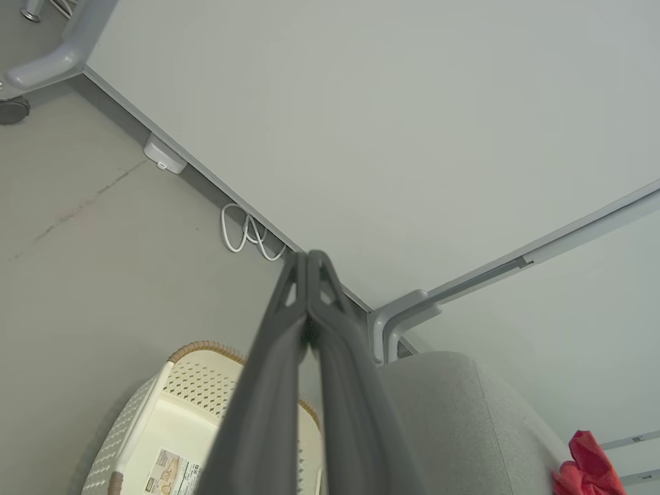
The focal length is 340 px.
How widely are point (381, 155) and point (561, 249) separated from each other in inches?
19.65

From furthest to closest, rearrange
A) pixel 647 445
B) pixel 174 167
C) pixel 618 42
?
pixel 647 445, pixel 174 167, pixel 618 42

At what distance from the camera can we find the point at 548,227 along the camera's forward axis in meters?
0.775

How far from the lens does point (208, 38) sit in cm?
56.9

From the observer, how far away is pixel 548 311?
3.080ft

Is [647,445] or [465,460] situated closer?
[465,460]

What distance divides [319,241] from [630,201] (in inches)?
27.25

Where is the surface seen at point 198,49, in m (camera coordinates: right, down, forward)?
(-0.239, -0.361, 0.582)

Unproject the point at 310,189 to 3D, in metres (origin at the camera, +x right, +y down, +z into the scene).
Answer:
(-0.043, -0.132, 0.752)

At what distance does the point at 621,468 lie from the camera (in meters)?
1.260

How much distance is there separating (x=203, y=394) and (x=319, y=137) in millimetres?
510

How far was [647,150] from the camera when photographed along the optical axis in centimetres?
64.4

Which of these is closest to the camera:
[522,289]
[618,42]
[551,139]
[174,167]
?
[618,42]

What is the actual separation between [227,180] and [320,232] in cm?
25.1

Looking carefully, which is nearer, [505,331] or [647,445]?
[505,331]

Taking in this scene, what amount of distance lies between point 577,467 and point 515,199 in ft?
1.641

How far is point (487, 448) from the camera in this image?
0.526 meters

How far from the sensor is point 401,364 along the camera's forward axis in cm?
73.7

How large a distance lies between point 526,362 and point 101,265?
119.6 centimetres

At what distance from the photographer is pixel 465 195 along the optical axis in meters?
0.736

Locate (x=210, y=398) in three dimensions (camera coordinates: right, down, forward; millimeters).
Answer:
(-183, 233, 511)

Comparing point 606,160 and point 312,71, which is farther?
point 606,160

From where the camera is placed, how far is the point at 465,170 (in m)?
0.699
